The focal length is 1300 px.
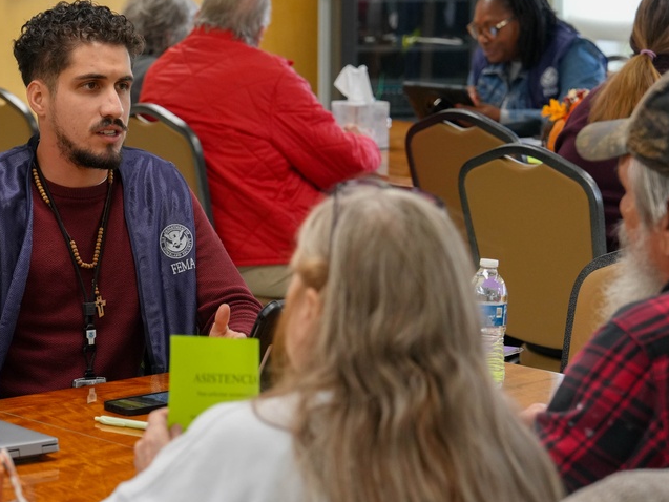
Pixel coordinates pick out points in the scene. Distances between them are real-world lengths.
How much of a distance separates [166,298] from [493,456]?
4.81 ft

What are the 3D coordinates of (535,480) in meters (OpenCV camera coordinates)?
(0.18, 0.21, 1.18)

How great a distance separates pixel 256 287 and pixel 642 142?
2.73 m

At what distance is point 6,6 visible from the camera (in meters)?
6.25

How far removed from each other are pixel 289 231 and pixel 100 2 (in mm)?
2899

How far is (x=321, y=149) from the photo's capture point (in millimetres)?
4115

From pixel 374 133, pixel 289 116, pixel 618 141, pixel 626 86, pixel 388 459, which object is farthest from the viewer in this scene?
pixel 374 133

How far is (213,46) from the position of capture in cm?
418

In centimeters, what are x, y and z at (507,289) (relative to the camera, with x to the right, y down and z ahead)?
(47, 10, 351)

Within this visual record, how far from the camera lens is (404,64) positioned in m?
7.67

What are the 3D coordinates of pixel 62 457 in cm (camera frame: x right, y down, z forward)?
(-38, 29, 184)

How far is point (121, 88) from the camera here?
8.61ft

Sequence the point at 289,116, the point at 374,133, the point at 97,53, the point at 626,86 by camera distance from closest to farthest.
1. the point at 97,53
2. the point at 626,86
3. the point at 289,116
4. the point at 374,133

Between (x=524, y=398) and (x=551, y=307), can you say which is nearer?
(x=524, y=398)

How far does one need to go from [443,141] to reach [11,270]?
1.83 m

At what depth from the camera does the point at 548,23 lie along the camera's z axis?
531 cm

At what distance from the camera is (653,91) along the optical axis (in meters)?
1.54

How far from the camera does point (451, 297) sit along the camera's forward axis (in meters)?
1.16

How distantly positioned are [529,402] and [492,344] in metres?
0.23

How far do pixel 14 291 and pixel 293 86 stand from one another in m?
1.84

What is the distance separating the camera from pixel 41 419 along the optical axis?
79.7 inches

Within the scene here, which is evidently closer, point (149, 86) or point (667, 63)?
point (667, 63)
